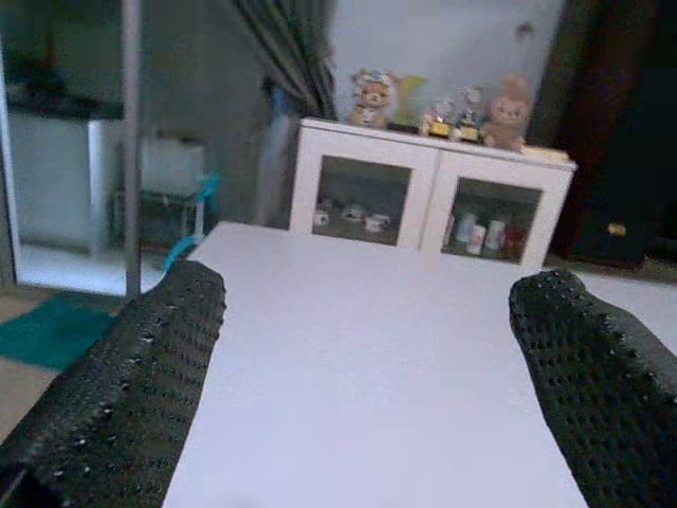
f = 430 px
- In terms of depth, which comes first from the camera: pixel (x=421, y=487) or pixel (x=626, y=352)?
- Pixel (x=626, y=352)
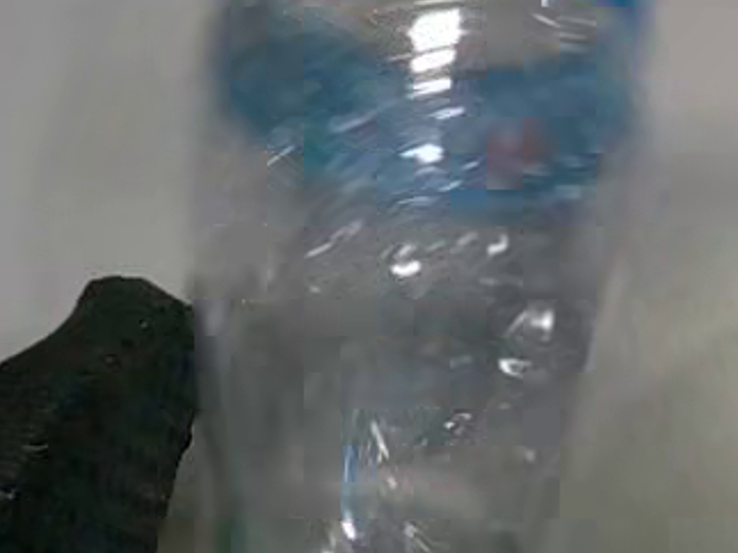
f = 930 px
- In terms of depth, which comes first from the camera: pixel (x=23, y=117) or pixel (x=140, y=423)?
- Pixel (x=140, y=423)
